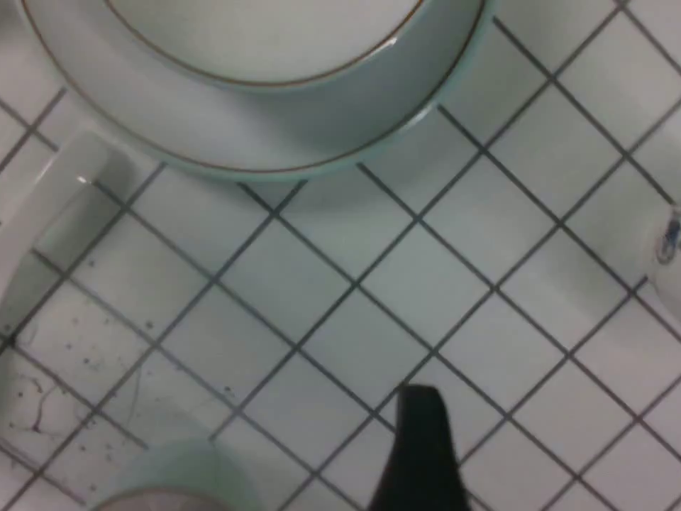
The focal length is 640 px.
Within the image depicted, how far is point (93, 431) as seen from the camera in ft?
0.931

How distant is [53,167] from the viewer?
0.250m

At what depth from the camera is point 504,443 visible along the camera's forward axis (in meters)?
0.300

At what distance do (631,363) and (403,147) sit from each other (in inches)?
5.74

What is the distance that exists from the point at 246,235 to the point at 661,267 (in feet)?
0.550

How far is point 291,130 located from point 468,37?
0.076 meters

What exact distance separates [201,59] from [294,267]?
9.6 centimetres

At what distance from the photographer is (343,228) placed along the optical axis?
10.83 inches

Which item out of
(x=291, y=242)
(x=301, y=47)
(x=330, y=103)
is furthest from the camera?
(x=291, y=242)

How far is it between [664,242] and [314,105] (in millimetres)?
148

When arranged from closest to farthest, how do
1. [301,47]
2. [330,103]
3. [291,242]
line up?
[301,47], [330,103], [291,242]

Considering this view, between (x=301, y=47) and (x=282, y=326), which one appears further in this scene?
(x=282, y=326)

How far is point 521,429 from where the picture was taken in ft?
0.980

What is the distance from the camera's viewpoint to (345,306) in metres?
0.282

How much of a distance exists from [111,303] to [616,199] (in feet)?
0.727

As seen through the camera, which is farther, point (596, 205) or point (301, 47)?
point (596, 205)

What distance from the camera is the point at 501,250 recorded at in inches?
11.10

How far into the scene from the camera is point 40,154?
261 mm

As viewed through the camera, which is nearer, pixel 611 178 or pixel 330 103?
pixel 330 103

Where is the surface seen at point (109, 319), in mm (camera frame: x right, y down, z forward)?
(-99, 27, 275)

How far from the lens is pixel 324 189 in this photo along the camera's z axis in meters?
0.271

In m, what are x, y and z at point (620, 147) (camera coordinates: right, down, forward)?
(0.119, -0.046, 0.276)

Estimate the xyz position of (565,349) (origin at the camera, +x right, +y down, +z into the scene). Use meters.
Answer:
(0.102, 0.043, 0.293)
